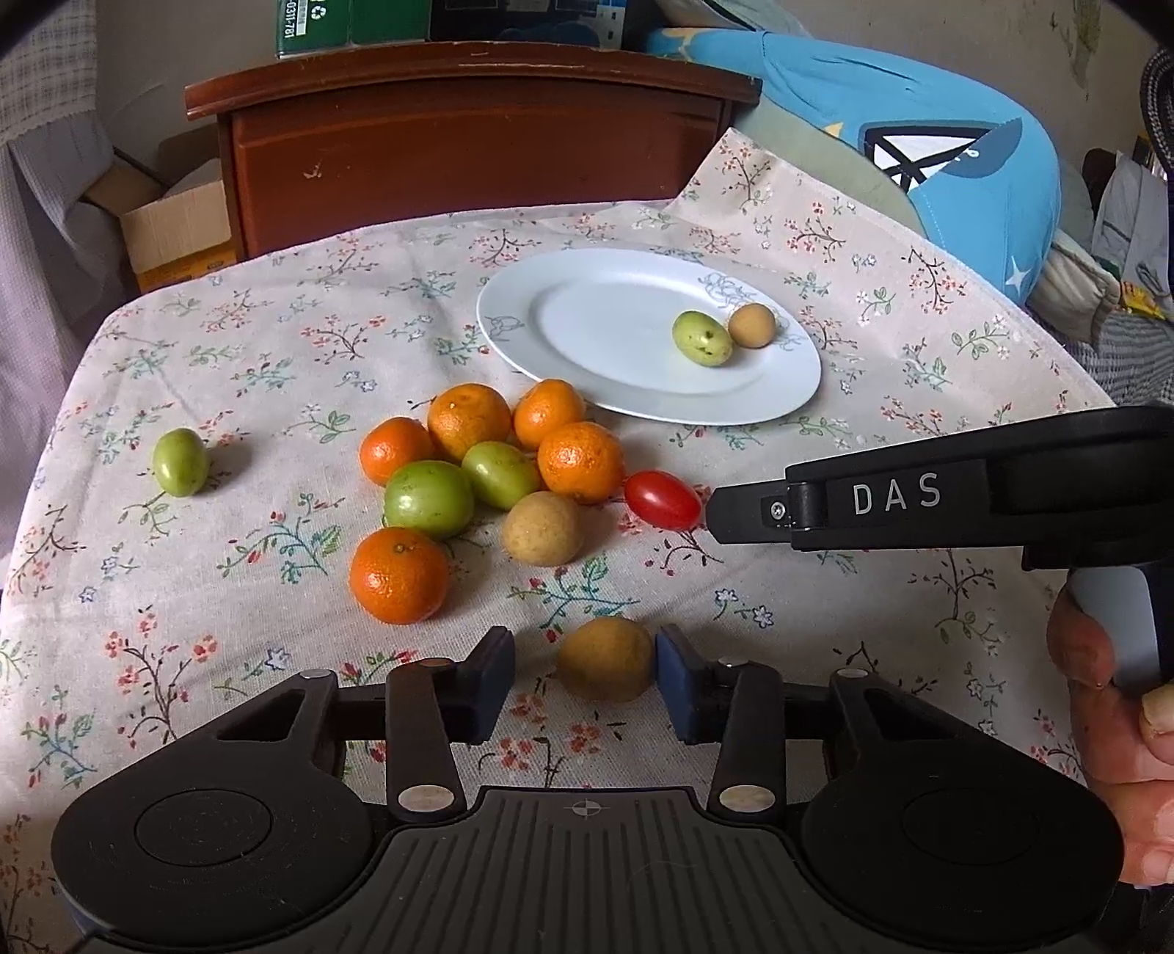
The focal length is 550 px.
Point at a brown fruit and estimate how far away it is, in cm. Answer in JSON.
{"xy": [543, 529], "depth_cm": 18.2}
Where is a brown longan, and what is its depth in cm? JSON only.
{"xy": [607, 658], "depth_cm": 15.0}
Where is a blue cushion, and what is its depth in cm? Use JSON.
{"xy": [954, 169], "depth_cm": 26.5}
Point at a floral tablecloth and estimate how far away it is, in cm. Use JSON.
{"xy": [916, 366], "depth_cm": 34.5}
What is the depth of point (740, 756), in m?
0.071
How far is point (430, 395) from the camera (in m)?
0.254
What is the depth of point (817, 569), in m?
0.207
